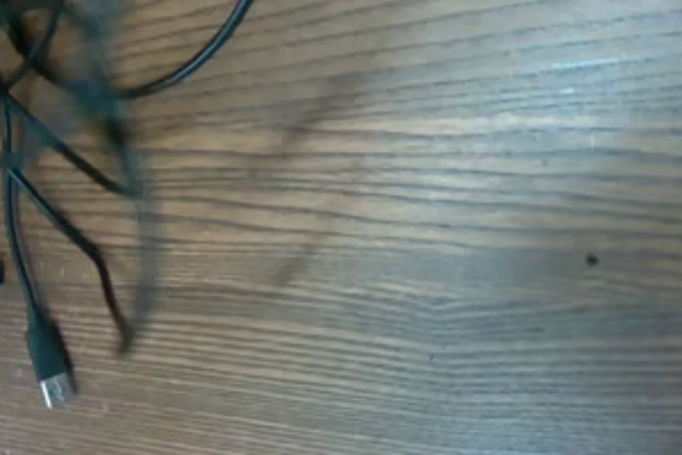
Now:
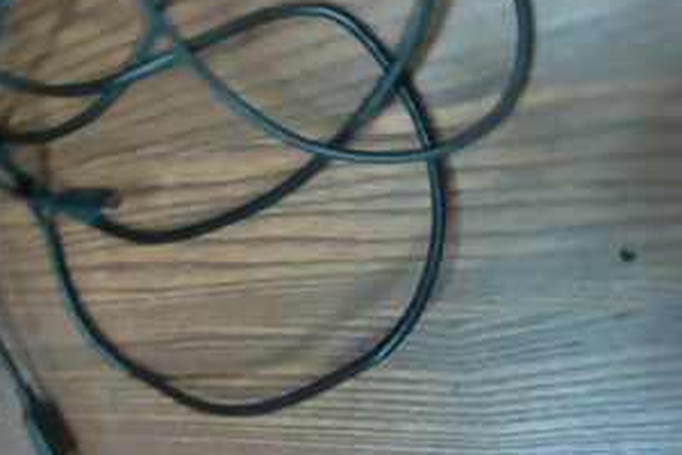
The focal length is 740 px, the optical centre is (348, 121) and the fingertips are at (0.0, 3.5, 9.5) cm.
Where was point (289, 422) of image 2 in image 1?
[278, 374]
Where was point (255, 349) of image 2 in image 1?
[260, 305]
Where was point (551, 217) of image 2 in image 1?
[535, 220]
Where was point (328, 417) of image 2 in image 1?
[313, 373]
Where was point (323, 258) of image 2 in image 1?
[338, 231]
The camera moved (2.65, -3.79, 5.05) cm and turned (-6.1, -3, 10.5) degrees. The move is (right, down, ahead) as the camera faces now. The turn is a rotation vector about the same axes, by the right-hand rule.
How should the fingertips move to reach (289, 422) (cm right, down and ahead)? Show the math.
Match in image 1: (278, 374)
Lens distortion: small
Corrected for the turn = (278, 374) rotated by (6.1, 3, -10.5) degrees = (357, 293)
Disparity in y = 293 - 422 = -129 px
Pixels from centre = 293 - 121 = 172 px
Depth = (focal length * move down - pixels from centre * move ahead) / disparity = (740 * (-3.79) - 172 * 5.05) / (-129) = (-2804.6 - 868.6) / (-129) = -3673.2 / (-129) = 28.5 cm
Right of the camera = (x - centre x) * depth / focal length = (289 - 348) * 28.5 / 740 = -2.3 cm
Down from the camera = (y - centre y) * depth / focal length = (422 - 121) * 28.5 / 740 = 11.6 cm
Offset = (right, down, depth) - fingertips = (-2.3, 11.6, 28.5) - (0.0, 3.5, 9.5) = (-2.3, 8.1, 19.0) cm
Would closing now pinch that exact spot? no
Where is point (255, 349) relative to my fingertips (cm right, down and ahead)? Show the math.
Match in image 1: (260, 305)
Lens distortion: small
Corrected for the turn = (260, 305) rotated by (6.1, 3, -10.5) degrees = (327, 232)
Disparity in y = 232 - 349 = -117 px
Pixels from centre = 232 - 121 = 111 px
Depth = (focal length * move down - pixels from centre * move ahead) / disparity = (740 * (-3.79) - 111 * 5.05) / (-117) = (-2804.6 - 560.55) / (-117) = -3365.15 / (-117) = 28.8 cm
Right of the camera = (x - centre x) * depth / focal length = (255 - 348) * 28.8 / 740 = -3.6 cm
Down from the camera = (y - centre y) * depth / focal length = (349 - 121) * 28.8 / 740 = 8.9 cm
Offset = (right, down, depth) - fingertips = (-3.6, 8.9, 28.8) - (0.0, 3.5, 9.5) = (-3.6, 5.4, 19.3) cm
Would closing now pinch that exact spot? no
